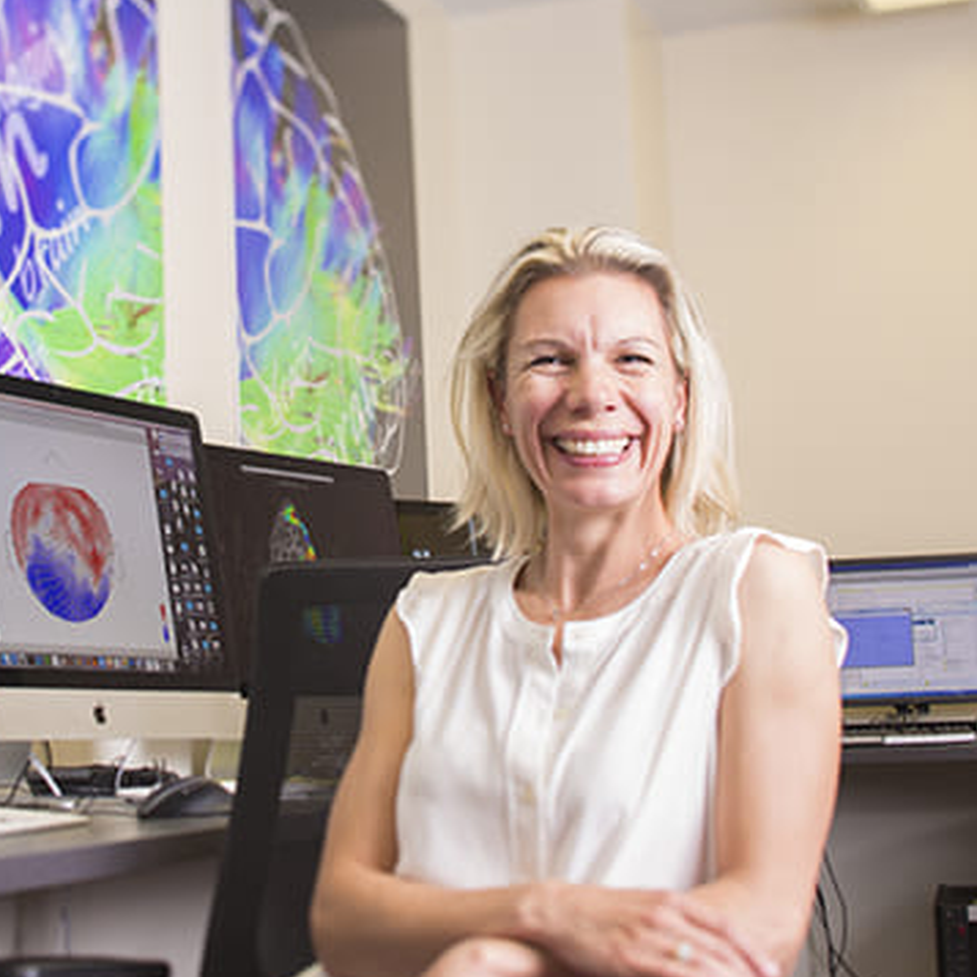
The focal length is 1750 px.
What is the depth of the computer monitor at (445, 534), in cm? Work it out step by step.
Edge pixels: (400, 544), (485, 544)
Actual size ≈ 15.1 cm
Apparent size = 485 − 400 = 85 px
Distance = focal length × actual size ÷ apparent size = 1750 × 15.1 ÷ 85 = 310.9 cm
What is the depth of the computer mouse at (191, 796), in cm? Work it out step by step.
Edge pixels: (137, 804), (234, 799)
Actual size ≈ 10.7 cm
Apparent size = √((234 − 137)² + (804 − 799)²) = 97 px
Distance = focal length × actual size ÷ apparent size = 1750 × 10.7 ÷ 97 = 193.0 cm
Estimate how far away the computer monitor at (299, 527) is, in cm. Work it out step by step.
Edge pixels: (243, 448), (243, 688)
Actual size ≈ 37.2 cm
Apparent size = 688 − 448 = 240 px
Distance = focal length × actual size ÷ apparent size = 1750 × 37.2 ÷ 240 = 271.3 cm
